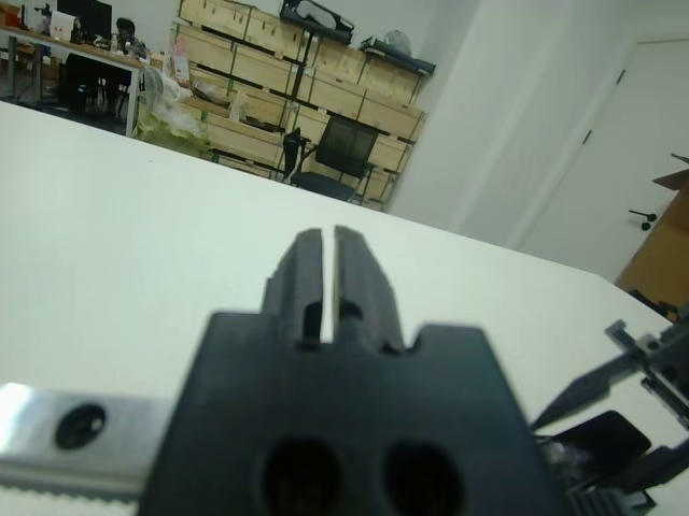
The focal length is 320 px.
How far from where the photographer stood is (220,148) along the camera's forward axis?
257.4cm

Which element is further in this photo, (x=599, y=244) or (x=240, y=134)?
(x=240, y=134)

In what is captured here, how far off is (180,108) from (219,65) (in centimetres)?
78.1

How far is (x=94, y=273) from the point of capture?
0.23 metres

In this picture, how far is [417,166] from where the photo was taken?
104.99 inches

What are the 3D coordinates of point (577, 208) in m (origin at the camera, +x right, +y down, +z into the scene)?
(1.875, -0.385, 2.350)

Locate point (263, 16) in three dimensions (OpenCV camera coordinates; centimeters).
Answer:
(-50.1, -195.9, 254.3)

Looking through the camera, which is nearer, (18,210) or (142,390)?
(142,390)

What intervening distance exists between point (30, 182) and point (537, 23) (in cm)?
308.7

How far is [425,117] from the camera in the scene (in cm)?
256.0

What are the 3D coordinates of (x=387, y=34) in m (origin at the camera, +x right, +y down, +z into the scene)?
(0.525, -1.921, 2.702)

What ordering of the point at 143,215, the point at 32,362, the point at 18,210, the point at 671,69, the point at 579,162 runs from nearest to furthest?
the point at 32,362 → the point at 18,210 → the point at 143,215 → the point at 671,69 → the point at 579,162

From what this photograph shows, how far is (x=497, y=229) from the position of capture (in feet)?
9.26

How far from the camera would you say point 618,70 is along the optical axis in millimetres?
2316

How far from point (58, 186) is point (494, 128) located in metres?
2.88

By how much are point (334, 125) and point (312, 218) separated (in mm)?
2189

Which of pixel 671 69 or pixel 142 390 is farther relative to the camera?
pixel 671 69

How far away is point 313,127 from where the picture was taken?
2.73 metres

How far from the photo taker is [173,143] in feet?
6.79

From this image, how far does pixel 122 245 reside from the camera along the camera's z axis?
277 mm

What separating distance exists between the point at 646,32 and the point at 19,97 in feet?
16.67

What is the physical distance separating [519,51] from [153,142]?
265.6cm

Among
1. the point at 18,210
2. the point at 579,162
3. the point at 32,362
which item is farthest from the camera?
the point at 579,162
